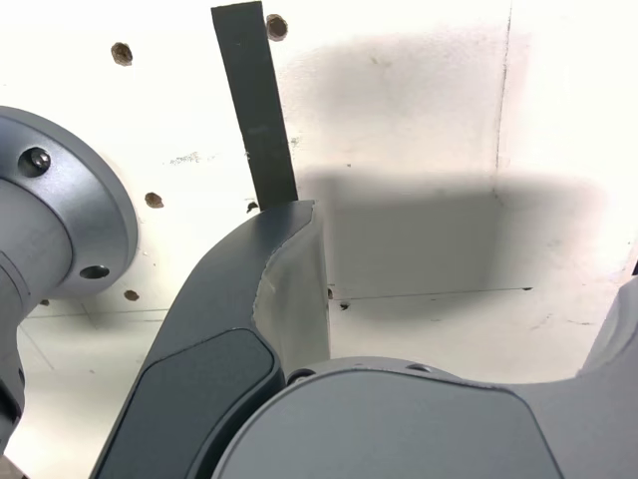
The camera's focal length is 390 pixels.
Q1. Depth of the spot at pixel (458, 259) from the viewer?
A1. 20.5 centimeters

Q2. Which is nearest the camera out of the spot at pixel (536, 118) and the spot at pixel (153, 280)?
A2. the spot at pixel (536, 118)

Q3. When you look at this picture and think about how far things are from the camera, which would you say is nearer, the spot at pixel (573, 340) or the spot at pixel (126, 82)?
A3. the spot at pixel (126, 82)

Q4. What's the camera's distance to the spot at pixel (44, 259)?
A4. 16.8 centimeters

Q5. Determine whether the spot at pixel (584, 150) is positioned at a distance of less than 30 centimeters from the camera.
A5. yep

